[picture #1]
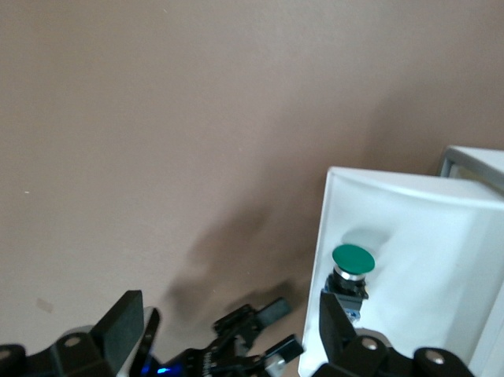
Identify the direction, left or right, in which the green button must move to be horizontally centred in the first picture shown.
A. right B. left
B
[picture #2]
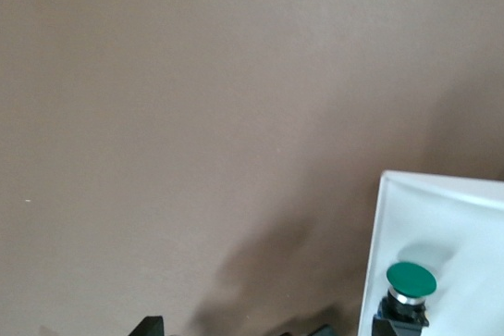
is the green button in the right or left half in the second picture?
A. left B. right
B
